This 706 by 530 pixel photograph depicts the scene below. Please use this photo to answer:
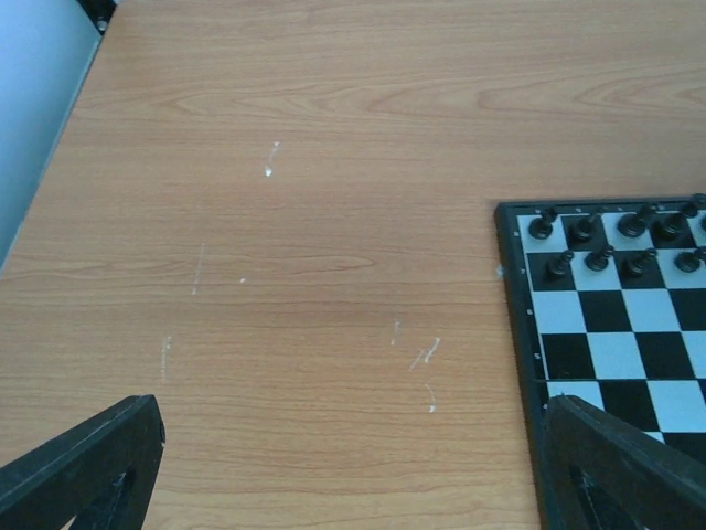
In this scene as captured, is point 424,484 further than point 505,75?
No

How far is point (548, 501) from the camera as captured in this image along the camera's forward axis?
0.26 metres

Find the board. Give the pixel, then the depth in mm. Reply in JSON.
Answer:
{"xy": [513, 287], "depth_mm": 317}

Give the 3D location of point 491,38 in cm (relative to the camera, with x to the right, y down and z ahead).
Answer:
(15.0, -24.1, 45.1)

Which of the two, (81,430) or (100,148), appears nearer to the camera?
(81,430)

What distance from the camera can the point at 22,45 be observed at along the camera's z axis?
0.45 meters

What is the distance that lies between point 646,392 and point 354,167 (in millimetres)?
279

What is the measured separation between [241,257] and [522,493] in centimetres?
26.6

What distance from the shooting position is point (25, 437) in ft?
1.01

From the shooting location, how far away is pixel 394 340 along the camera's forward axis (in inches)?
12.64

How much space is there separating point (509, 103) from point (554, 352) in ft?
0.80

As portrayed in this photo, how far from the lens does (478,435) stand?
289 mm

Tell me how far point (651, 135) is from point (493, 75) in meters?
0.15

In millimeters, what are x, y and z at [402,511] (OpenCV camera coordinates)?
(34, 156, 274)

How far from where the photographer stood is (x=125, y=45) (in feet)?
1.60

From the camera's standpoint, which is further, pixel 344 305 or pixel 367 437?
pixel 344 305

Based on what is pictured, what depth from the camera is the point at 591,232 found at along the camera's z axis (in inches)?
12.66

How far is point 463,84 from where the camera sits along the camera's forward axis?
0.42 metres
